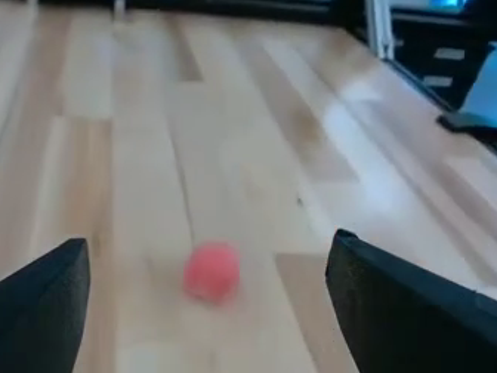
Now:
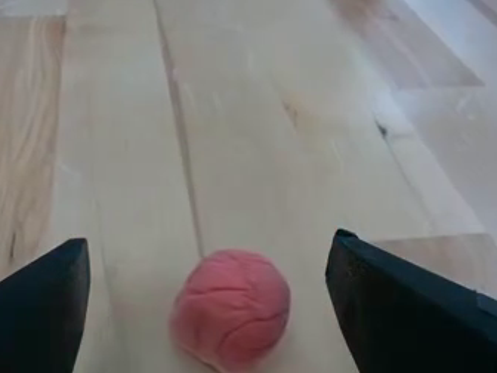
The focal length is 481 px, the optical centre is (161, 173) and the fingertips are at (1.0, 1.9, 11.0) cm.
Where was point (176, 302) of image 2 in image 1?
[184, 268]
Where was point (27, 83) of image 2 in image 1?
[91, 158]
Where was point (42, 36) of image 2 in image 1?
[97, 131]
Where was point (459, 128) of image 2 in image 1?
[344, 203]
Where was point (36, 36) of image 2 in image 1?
[93, 130]
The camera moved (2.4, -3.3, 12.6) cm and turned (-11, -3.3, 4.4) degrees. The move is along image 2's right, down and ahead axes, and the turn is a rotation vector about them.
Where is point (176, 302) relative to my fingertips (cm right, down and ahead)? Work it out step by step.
Match in image 1: (184, 268)
Lens distortion: small
Corrected for the turn = (184, 268) rotated by (11, 3.3, -4.4) degrees = (215, 172)
Disparity in y = 172 - 302 = -130 px
Pixels from centre = 172 - 173 = -1 px
Depth = (focal length * move down - pixels from centre * move ahead) / disparity = (481 * (-3.3) - (-1) * 12.6) / (-130) = (-1587.3 - (-12.6)) / (-130) = -1574.7 / (-130) = 12.1 cm
Right of the camera = (x - centre x) * depth / focal length = (176 - 161) * 12.1 / 481 = 0.4 cm
Down from the camera = (y - centre y) * depth / focal length = (302 - 173) * 12.1 / 481 = 3.2 cm
Offset = (right, down, depth) - fingertips = (0.4, 3.2, 12.1) - (1.0, 1.9, 11.0) = (-0.6, 1.3, 1.1) cm
Would closing now pinch that exact spot? maybe
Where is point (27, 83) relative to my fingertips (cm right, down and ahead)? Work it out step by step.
Match in image 1: (91, 158)
Lens distortion: small
Corrected for the turn = (91, 158) rotated by (11, 3.3, -4.4) degrees = (113, 69)
Disparity in x = 113 - 27 = 86 px
Pixels from centre = 113 - 161 = -48 px
Depth = (focal length * move right - pixels from centre * move ahead) / disparity = (481 * 2.4 - (-48) * 12.6) / 86 = (1154.4 - (-604.8)) / 86 = 1759.2 / 86 = 20.5 cm
Right of the camera = (x - centre x) * depth / focal length = (27 - 161) * 20.5 / 481 = -5.7 cm
Down from the camera = (y - centre y) * depth / focal length = (83 - 173) * 20.5 / 481 = -3.8 cm
Offset = (right, down, depth) - fingertips = (-5.7, -3.8, 20.5) - (1.0, 1.9, 11.0) = (-6.7, -5.7, 9.5) cm
Would closing now pinch that exact spot? no
